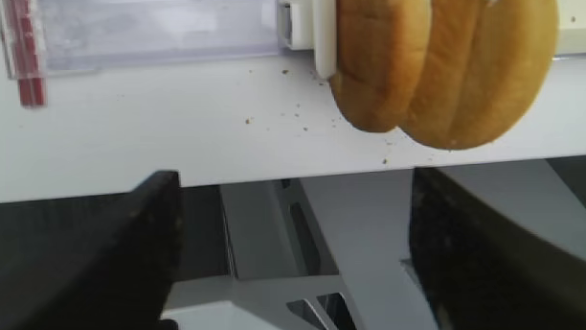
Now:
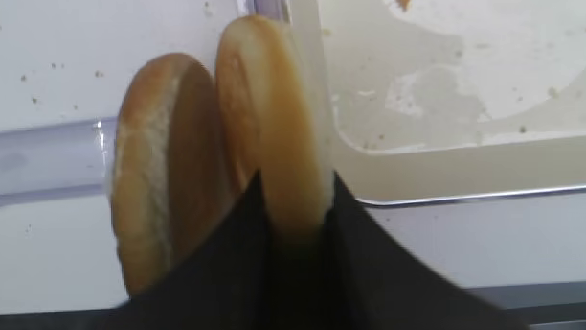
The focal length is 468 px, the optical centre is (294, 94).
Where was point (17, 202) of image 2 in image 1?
[114, 70]
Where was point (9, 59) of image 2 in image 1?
out of view
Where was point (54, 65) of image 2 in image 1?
out of view
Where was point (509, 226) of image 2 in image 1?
[546, 107]
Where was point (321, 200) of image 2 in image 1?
on the gripper
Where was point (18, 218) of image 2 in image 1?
[111, 87]
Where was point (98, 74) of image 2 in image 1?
out of view
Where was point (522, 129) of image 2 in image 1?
[567, 22]
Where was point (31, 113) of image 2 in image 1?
out of view
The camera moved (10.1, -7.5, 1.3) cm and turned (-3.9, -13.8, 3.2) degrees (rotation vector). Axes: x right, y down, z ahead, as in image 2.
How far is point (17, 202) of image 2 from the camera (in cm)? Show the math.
In image 1: (114, 70)
Lens distortion: small
Without the rotation = (114, 70) rotated by (3.9, 13.8, -3.2) degrees = (232, 47)
Parallax in x = 232 - 17 = 215 px
Pixels from centre = 232 - 294 = -62 px
Depth = (focal length * move right - pixels from centre * move ahead) / parallax = (468 * 10.1 - (-62) * 1.3) / 215 = (4726.8 - (-80.6)) / 215 = 4807.4 / 215 = 22.4 cm
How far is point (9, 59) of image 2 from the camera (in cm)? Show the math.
In image 1: out of view, so can't triangulate
Estimated depth ~ 20.3 cm
